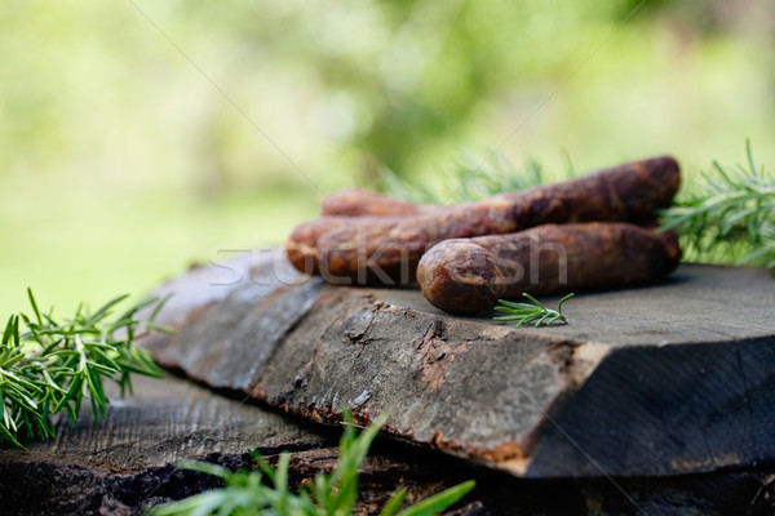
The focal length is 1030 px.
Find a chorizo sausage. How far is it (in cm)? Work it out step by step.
Location: (497, 218)
Edge pixels: (319, 262), (678, 177)
Span in pixels = sqrt((678 - 319)^2 + (262 - 177)^2) = 369 px
True span ≈ 14.0 cm
Depth = focal length * true span / span in pixels = 1030 * 14.0 / 369 = 39.1 cm
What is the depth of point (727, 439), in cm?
30.6
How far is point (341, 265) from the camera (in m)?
0.39
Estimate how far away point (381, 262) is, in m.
0.38
